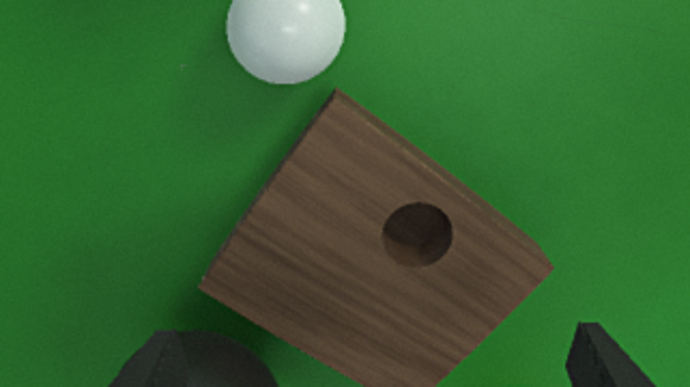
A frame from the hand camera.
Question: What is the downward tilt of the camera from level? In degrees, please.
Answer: 70

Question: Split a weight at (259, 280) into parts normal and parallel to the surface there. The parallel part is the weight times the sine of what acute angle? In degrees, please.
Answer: 0

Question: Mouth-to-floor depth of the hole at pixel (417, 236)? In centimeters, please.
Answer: 1.7

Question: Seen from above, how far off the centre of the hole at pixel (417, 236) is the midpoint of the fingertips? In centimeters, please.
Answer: 1.8

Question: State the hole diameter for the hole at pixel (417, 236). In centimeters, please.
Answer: 2.2

